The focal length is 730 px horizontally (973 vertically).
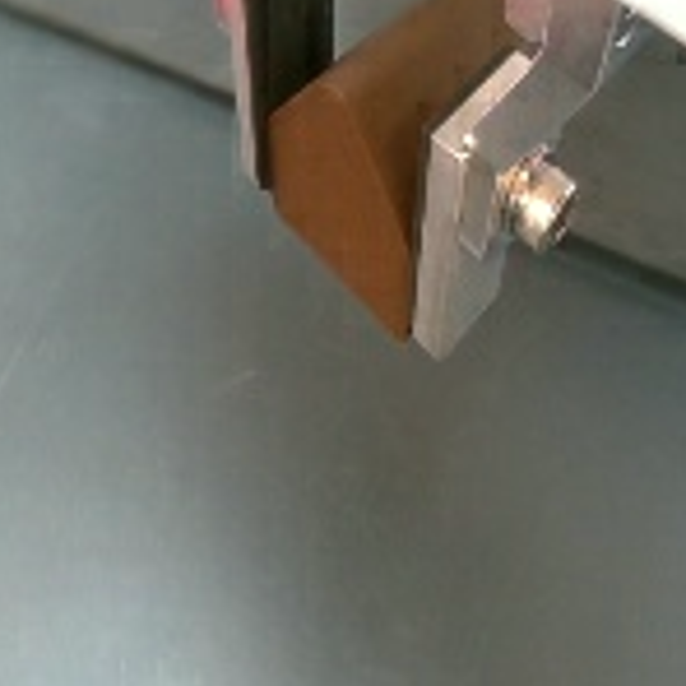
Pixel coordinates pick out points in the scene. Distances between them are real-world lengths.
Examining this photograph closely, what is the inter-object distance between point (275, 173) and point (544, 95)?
0.061 metres

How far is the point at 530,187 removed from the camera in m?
0.109

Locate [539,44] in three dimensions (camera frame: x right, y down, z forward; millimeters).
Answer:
(29, -33, 106)

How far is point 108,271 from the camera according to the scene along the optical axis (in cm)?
26.4

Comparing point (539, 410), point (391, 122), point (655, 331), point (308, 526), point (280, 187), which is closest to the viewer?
point (391, 122)

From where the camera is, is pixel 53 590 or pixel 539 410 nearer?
pixel 53 590

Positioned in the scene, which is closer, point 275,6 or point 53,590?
point 275,6

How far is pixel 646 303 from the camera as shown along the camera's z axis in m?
0.280

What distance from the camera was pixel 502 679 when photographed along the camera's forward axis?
0.210m

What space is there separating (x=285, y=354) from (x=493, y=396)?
7.4 centimetres

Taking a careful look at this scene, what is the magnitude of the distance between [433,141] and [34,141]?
0.232 m

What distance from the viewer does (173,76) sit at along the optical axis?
1.011 ft

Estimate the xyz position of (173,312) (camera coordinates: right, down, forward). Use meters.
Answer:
(-0.061, -0.008, 0.258)

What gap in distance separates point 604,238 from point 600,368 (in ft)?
0.133

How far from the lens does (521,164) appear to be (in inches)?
4.28

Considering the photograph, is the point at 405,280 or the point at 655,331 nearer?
the point at 405,280

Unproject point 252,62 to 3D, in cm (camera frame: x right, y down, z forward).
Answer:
(-1.7, -3.9, 13.5)

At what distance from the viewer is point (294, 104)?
0.439 ft

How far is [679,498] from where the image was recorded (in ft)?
0.796

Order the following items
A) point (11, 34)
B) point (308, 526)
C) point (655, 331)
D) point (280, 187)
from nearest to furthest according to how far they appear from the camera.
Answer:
point (280, 187) < point (308, 526) < point (655, 331) < point (11, 34)

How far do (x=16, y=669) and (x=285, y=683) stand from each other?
0.248 feet

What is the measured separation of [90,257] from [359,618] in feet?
0.461

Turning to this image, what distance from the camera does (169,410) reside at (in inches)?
9.47
